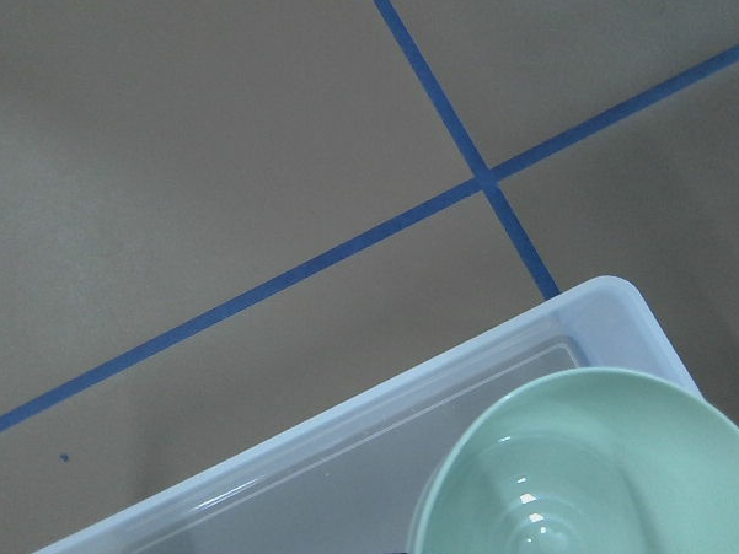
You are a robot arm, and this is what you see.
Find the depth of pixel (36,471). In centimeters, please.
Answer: 36.2 centimeters
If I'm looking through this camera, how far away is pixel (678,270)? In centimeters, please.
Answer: 33.1 centimeters
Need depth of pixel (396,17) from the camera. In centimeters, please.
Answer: 39.3 centimeters
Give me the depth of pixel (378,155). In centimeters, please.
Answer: 37.4 centimeters
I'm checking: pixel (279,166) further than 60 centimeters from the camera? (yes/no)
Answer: No
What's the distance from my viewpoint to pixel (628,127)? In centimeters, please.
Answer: 35.3 centimeters
